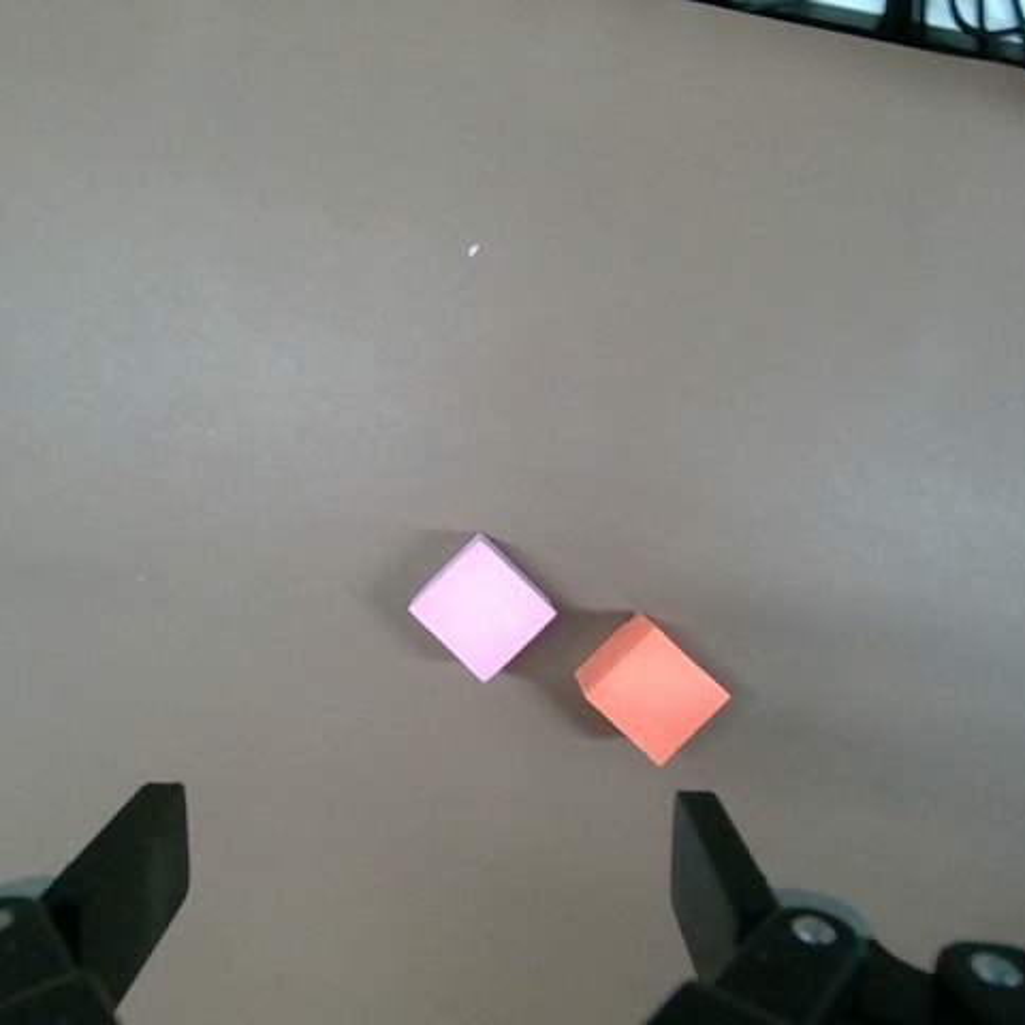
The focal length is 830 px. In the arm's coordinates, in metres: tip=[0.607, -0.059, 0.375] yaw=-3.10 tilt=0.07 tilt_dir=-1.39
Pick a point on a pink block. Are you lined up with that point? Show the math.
Pink block: at (479, 607)
Where the gripper would land: (472, 620)
Offset right in the image ≈ 0.003 m
Offset up in the image ≈ 0.007 m
Image right, in the arm's axes = (cos(yaw), sin(yaw)) = (cos(-3.10), sin(-3.10)) = (-0.999, -0.042)
Image up, in the arm's axes = (-sin(yaw), cos(yaw)) = (0.042, -0.999)
Move = offset right × image right + offset up × image up = 0.003 × (-0.999, -0.042) + 0.007 × (0.042, -0.999) = (-0.003, -0.007) m
New position = tip + move = (0.607, -0.059) + (-0.003, -0.007) = (0.604, -0.066) m
Distance to move = √((-0.003)² + (-0.007)²) = 0.008 m
Lined up (within 0.02 m)? 0.008 < 0.02, so yes
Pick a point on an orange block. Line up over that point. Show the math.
Orange block: at (639, 677)
Where the gripper would land: (472, 620)
Offset right in the image ≈ 0.097 m
Offset up in the image ≈ -0.036 m
Image right, in the arm's axes = (cos(yaw), sin(yaw)) = (cos(-3.10), sin(-3.10)) = (-0.999, -0.042)
Image up, in the arm's axes = (-sin(yaw), cos(yaw)) = (0.042, -0.999)
Move = offset right × image right + offset up × image up = 0.097 × (-0.999, -0.042) + (-0.036) × (0.042, -0.999) = (-0.098, 0.032) m
New position = tip + move = (0.607, -0.059) + (-0.098, 0.032) = (0.509, -0.027) m
Distance to move = √((-0.098)² + 0.032²) = 0.103 m
Already lined up (within 0.02 m)? 0.103 ≥ 0.02, so no
